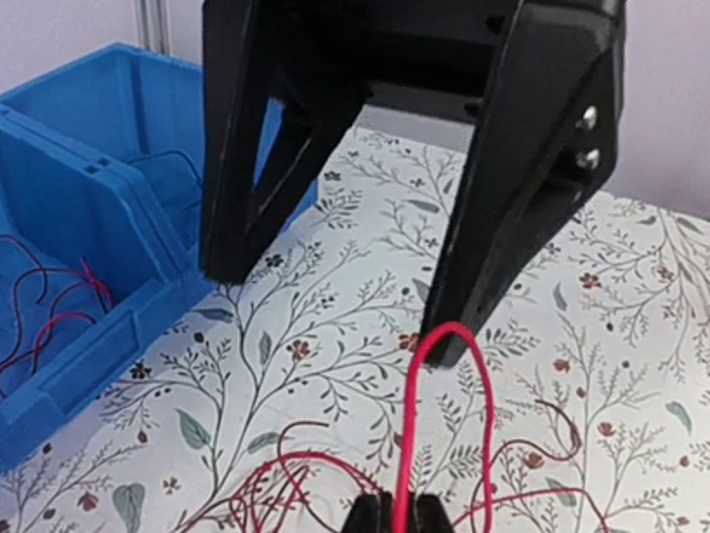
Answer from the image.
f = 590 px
Operator: How far into the scene is the spot at pixel (610,132), counting from the camera? (Unit: centimetres) Leave out the unit.
Robot: 13.8
Operator: Figure out the depth difference between the spot at pixel (464,134) and the closer spot at pixel (644,63)
(Unit: centimetres) Leave out the unit.
Robot: 11.4
Operator: How far away does the spot at pixel (519,151) sit from the point where this was shot? (Unit: centimetres) Leave out the unit.
Robot: 11.4
Operator: From where this photo was taken, how far away is the spot at pixel (228,105)? (Unit: centimetres) Leave out the unit.
Robot: 14.8
